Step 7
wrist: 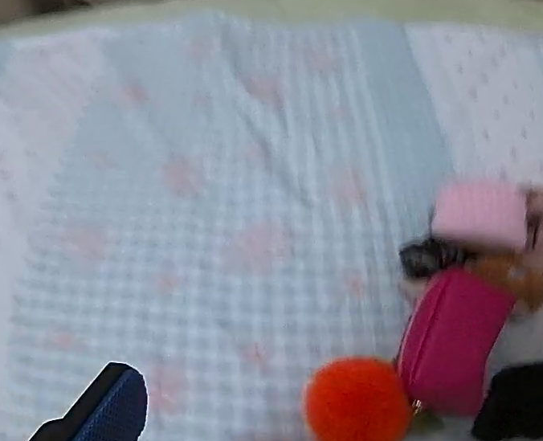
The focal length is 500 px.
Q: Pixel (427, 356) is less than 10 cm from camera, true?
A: No.
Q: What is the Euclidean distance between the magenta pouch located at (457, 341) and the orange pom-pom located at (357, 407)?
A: 8.1 cm.
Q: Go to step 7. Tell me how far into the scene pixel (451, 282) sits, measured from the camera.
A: 33.2 cm.
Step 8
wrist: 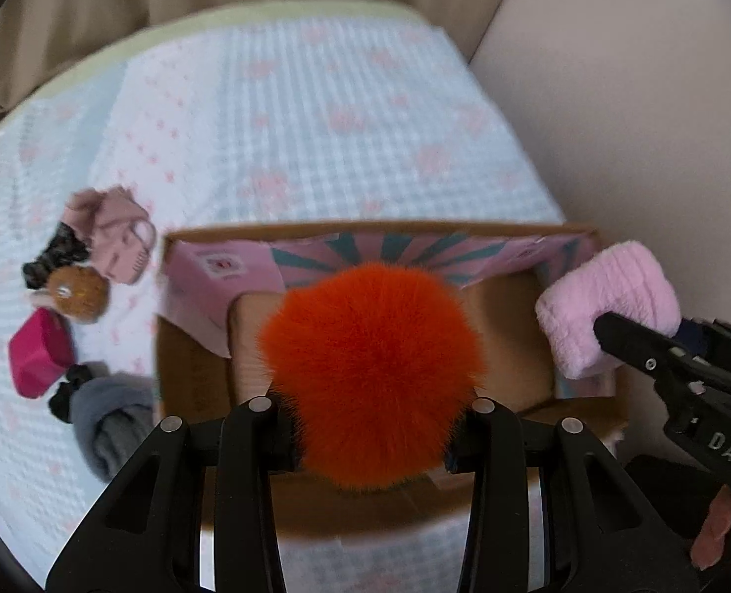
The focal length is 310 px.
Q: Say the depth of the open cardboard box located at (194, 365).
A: 16.0 cm.
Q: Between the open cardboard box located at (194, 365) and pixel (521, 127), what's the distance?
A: 61.3 cm.
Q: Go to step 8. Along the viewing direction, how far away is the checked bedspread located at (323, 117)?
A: 27.7 cm.
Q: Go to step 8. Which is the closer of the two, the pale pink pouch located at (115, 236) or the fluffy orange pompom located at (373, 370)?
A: The fluffy orange pompom.
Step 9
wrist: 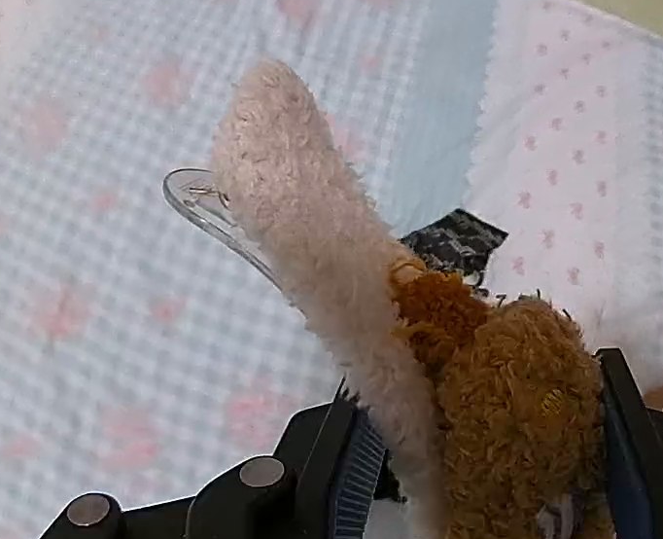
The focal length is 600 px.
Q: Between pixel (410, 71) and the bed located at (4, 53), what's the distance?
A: 35.8 cm.
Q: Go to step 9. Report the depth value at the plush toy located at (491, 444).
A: 9.3 cm.
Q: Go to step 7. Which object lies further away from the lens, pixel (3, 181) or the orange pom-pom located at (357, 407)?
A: Pixel (3, 181).
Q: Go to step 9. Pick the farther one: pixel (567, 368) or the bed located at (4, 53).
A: The bed located at (4, 53).
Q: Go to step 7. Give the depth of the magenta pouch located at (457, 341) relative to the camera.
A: 31.0 cm.
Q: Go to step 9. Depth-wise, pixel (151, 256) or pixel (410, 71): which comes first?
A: Pixel (151, 256).
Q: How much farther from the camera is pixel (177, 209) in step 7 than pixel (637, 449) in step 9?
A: 37.0 cm.
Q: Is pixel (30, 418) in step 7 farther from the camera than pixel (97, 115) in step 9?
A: No.
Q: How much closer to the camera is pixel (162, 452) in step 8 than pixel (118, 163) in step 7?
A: 43.4 cm.
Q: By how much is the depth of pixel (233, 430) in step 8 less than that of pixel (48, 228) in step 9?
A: 32.5 cm.
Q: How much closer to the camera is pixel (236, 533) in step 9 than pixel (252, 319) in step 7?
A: 30.5 cm.
